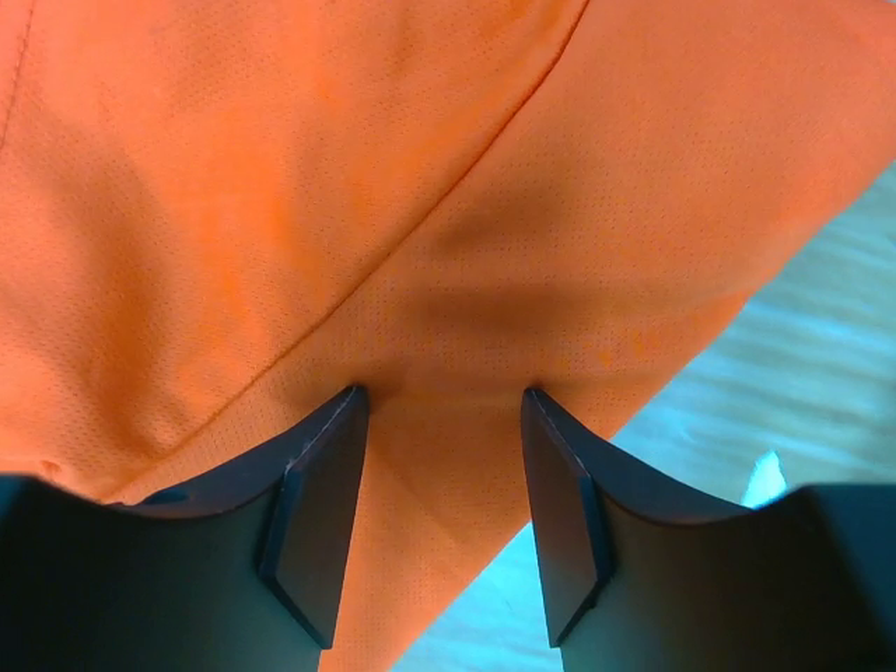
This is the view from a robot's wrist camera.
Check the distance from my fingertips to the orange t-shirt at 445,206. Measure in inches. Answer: About 2.0 inches straight-line.
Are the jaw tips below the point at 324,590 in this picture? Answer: No.
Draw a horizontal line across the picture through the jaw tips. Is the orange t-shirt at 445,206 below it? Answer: No.
